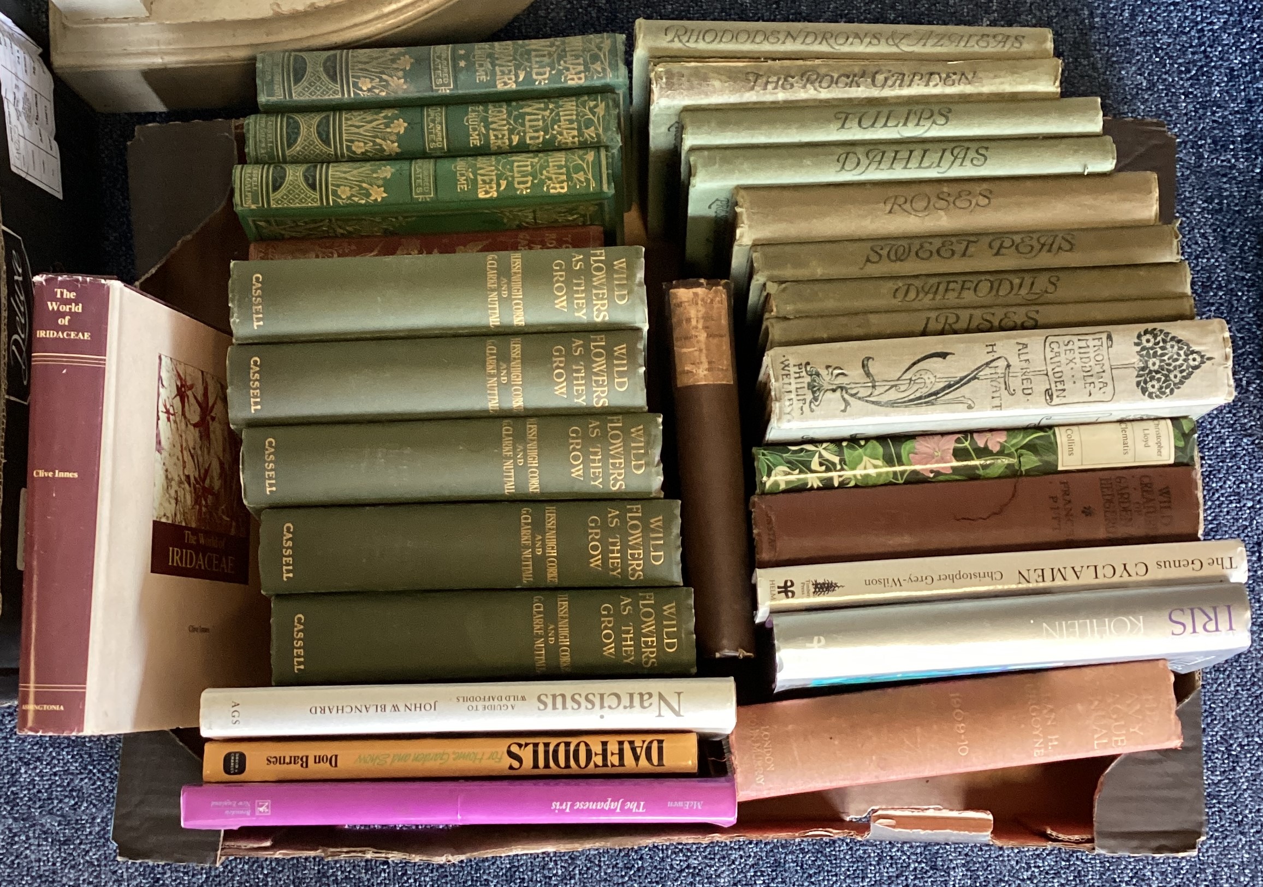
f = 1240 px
<question>Which is the more faraway one, the pink dust jacket book at pixel [464, 803] or the cardboard box at pixel [861, 811]?</question>
<answer>I'd go with the cardboard box.</answer>
<question>The length of the cardboard box at pixel [861, 811] is what?</question>
<answer>About 20.3 inches, I think.</answer>
<question>What's the overall length of the pink dust jacket book at pixel [464, 803]?</question>
<answer>It's 9.1 inches long.</answer>
